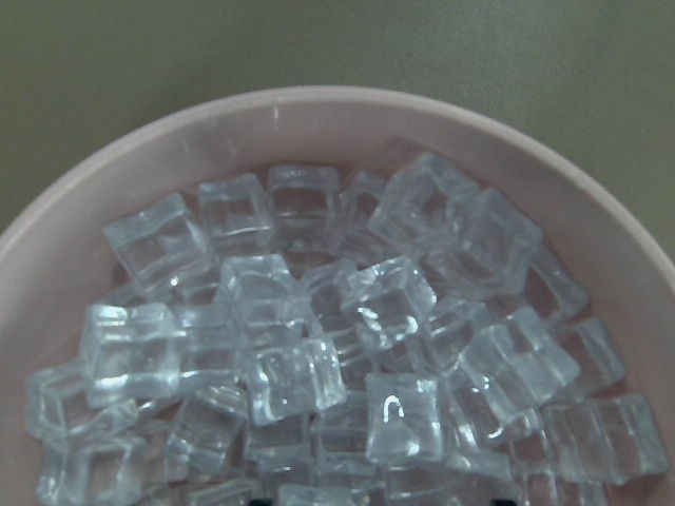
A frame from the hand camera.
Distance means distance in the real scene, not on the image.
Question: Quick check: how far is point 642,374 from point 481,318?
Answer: 50 mm

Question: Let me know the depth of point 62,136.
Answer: 214 mm

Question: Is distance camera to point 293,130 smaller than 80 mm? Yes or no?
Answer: no

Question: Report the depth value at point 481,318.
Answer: 157 mm

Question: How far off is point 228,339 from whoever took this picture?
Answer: 154 mm

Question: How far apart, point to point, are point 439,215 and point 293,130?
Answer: 52 mm

